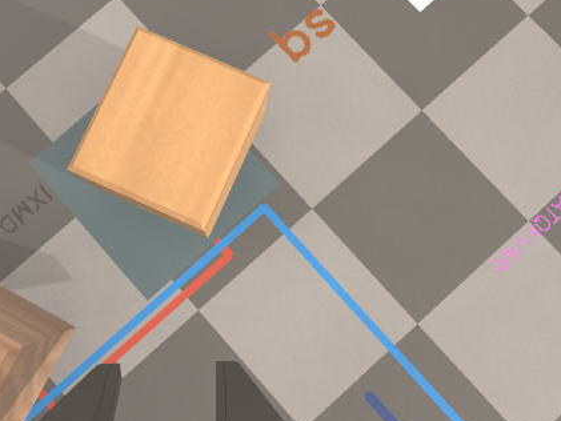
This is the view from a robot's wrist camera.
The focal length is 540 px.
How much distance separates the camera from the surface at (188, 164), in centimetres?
10.0

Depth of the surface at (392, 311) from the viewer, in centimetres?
12.5

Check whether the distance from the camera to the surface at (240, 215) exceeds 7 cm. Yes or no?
Yes.

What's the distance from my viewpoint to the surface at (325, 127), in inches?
5.1

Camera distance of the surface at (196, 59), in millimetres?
103

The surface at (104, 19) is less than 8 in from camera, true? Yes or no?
Yes.

